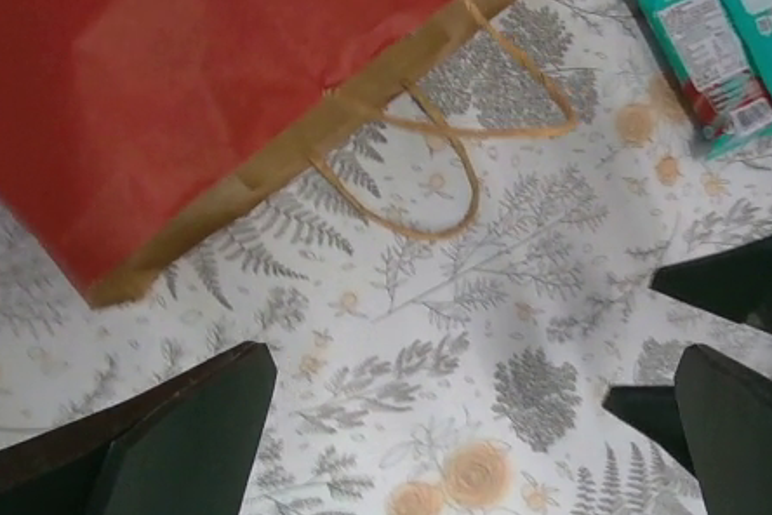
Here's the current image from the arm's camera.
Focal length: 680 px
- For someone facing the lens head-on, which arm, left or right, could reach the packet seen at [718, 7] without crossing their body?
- left
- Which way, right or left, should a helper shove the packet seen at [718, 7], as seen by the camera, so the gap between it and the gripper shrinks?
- left
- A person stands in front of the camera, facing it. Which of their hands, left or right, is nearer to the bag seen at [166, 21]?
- right
